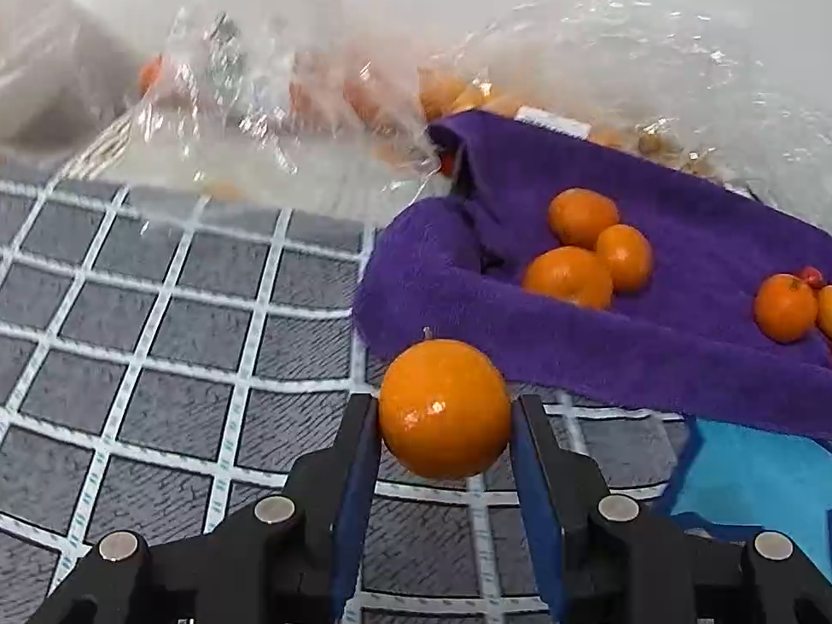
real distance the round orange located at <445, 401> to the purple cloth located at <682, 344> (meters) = 0.13
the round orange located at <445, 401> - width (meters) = 0.03
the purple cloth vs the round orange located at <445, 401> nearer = round orange
